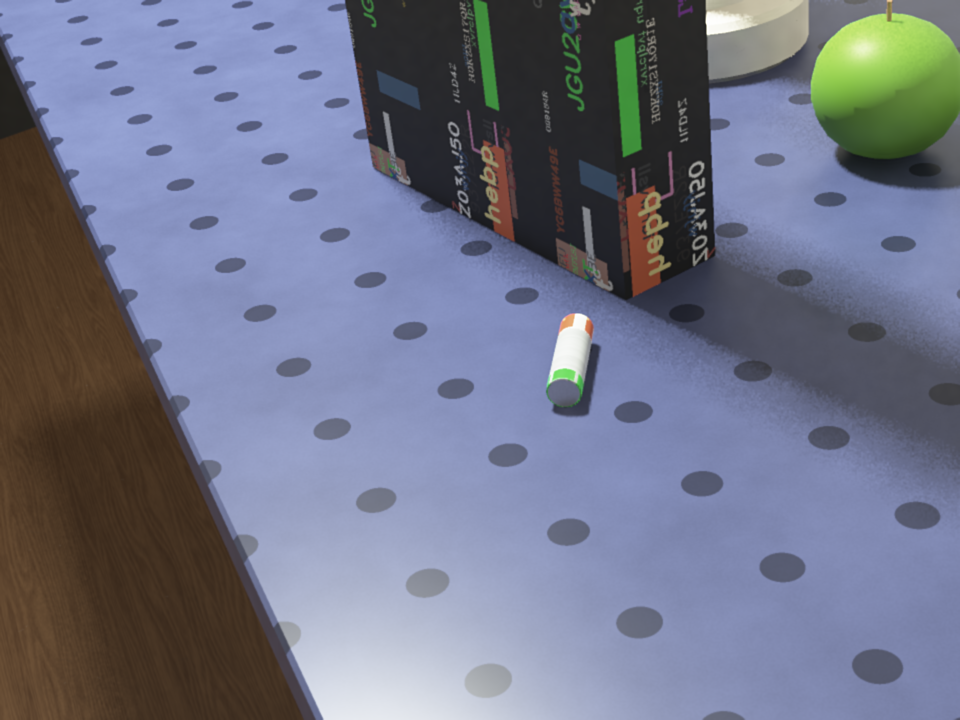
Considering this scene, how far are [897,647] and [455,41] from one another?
0.360m

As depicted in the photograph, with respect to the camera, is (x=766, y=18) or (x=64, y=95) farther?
(x=64, y=95)

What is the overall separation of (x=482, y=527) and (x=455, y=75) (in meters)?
0.256

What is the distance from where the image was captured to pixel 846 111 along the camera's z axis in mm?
740

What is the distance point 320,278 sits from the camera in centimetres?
73.3

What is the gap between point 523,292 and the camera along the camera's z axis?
70.0 cm

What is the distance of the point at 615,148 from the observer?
643 mm

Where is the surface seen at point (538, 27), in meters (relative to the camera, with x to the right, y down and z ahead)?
(0.025, -0.142, 0.652)

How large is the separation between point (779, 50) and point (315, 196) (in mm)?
282

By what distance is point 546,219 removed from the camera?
27.89 inches

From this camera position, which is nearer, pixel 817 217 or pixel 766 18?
pixel 817 217

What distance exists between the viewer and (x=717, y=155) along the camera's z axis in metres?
0.797

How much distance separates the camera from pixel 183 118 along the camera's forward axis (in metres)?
0.925

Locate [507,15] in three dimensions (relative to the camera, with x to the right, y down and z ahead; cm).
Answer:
(1.2, -15.0, 66.7)

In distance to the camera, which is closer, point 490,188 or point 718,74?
point 490,188

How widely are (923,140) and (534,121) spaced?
20.0 centimetres

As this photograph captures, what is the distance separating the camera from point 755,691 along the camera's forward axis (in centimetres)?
47.4
